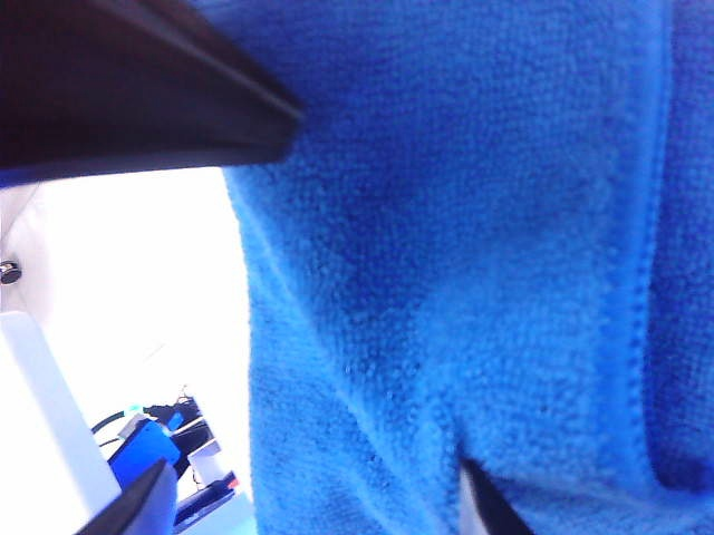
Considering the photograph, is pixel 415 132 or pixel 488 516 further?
pixel 415 132

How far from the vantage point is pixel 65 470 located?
0.260 metres

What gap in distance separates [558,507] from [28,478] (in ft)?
0.916

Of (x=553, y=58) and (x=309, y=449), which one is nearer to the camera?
(x=553, y=58)

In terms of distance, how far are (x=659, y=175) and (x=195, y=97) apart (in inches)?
3.58

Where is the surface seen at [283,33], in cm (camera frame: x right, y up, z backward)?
(-1.6, 4.7, -10.3)

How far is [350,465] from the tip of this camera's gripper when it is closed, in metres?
0.049

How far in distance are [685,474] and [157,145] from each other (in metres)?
0.121

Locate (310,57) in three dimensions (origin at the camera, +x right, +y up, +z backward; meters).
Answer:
(-0.011, 0.044, -0.107)

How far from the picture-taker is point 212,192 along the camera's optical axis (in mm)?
179

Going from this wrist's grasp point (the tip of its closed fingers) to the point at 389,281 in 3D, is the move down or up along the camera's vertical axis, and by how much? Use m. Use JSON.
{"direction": "up", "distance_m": 0.034}

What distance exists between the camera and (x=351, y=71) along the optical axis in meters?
0.112

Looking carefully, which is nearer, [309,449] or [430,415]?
[430,415]

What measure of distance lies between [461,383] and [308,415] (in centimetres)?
6.0

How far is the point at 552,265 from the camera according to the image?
10.7 centimetres

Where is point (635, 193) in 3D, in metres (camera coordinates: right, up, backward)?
(0.056, 0.015, -0.104)

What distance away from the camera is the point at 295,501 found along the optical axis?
0.156m

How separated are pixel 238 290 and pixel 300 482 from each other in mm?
67

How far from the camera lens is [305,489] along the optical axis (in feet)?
0.503

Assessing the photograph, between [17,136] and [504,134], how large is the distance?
0.091m

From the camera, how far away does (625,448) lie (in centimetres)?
10.4

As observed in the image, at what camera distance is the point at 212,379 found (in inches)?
7.50

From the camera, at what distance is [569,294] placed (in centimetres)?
10.6

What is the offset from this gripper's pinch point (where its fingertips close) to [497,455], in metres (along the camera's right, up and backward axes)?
(0.036, -0.002, -0.009)

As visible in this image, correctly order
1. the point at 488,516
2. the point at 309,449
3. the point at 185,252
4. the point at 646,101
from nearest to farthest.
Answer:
the point at 488,516, the point at 646,101, the point at 309,449, the point at 185,252

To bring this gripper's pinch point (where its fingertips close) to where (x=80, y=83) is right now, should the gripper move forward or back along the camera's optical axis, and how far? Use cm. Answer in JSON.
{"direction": "back", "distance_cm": 2.0}

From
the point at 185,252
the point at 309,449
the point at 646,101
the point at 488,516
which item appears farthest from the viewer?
the point at 185,252
